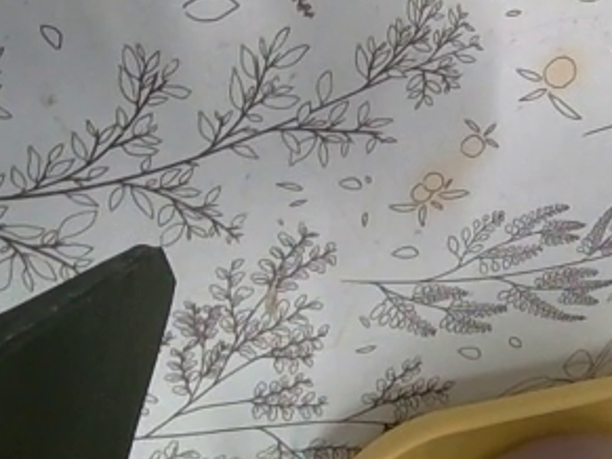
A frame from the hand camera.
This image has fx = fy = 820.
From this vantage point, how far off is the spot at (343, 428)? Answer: 8.5 in
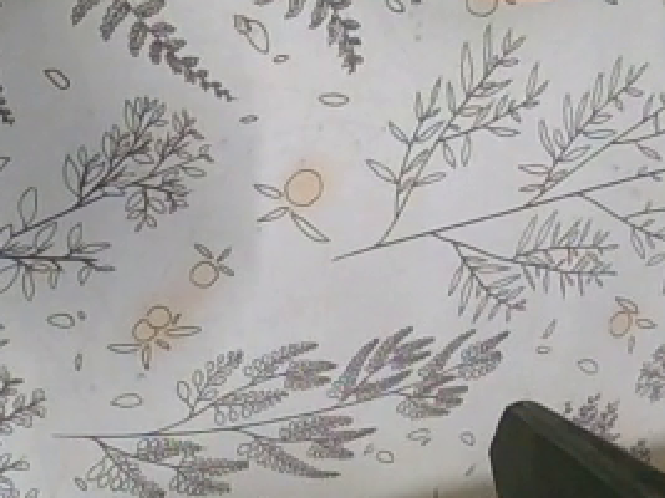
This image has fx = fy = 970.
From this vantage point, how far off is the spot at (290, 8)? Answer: 7.5 in
